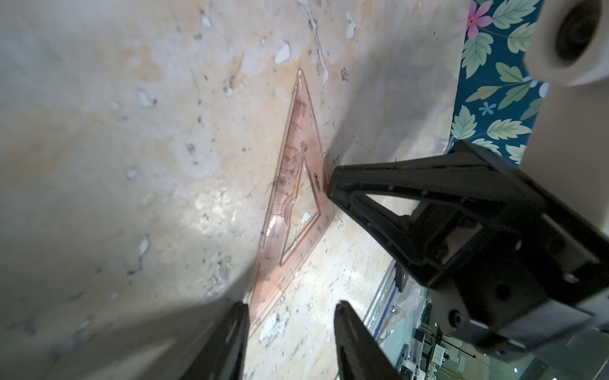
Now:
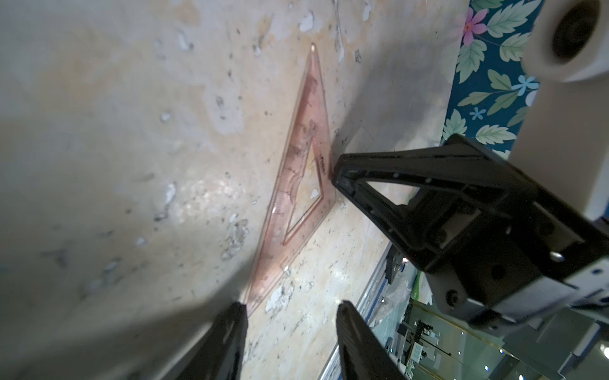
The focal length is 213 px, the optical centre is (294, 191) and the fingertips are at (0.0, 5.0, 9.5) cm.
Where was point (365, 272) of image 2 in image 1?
[371, 283]
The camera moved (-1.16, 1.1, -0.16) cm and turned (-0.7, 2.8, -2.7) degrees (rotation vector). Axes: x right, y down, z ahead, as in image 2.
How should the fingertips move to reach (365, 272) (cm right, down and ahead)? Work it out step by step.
Match in image 1: (371, 283)
Lens distortion: small
Corrected for the turn = (371, 283) rotated by (0.7, -2.8, 2.7) degrees = (355, 282)
Disparity in x = 355 − 365 = -10 px
Pixels from centre = 355 − 294 = 61 px
Depth = (focal length × move right − pixels from centre × move ahead) ÷ disparity = (213 × (-1.16) − 61 × (-0.16)) ÷ (-10) = (-247.08 − (-9.76)) ÷ (-10) = -237.32 ÷ (-10) = 23.7 cm
Right of the camera ≈ 8.0 cm
Down from the camera ≈ 8.5 cm
From the fingertips = (right, down, depth) − fingertips = (8.0, 8.5, 23.7) − (0.0, 5.0, 9.5) = (8.0, 3.5, 14.2) cm
Between the fingers? no
